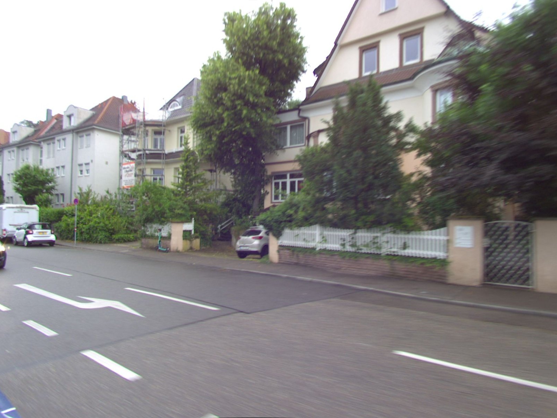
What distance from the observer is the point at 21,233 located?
2112 cm

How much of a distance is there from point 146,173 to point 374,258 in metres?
22.6

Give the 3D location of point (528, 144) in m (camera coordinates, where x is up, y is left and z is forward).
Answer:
(1.29, -5.18, 7.58)

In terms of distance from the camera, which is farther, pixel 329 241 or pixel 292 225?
pixel 292 225

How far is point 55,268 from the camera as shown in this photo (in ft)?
37.0

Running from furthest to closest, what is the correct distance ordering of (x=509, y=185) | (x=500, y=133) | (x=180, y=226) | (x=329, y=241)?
1. (x=180, y=226)
2. (x=329, y=241)
3. (x=509, y=185)
4. (x=500, y=133)

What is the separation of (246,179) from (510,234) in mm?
16226

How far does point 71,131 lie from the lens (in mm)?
34000

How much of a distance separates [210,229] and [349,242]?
1452 centimetres

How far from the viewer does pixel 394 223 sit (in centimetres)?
1053

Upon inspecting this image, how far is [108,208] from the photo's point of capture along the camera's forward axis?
2534cm

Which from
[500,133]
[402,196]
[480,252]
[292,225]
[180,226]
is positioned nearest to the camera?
[500,133]

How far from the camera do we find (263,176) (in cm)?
2390

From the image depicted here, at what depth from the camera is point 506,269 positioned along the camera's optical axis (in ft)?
34.3

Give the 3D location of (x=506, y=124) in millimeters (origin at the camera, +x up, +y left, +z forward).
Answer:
(1869, -5207, 8315)

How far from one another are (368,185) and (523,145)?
4.35m

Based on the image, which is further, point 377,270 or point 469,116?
point 377,270

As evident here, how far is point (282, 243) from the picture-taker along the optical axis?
46.2ft

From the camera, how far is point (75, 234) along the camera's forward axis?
2411 cm

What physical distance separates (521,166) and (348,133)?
4.39 metres

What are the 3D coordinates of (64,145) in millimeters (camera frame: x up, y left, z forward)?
(6511, 22607, 35193)

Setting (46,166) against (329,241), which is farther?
(46,166)

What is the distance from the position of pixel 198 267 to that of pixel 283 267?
3.55 m
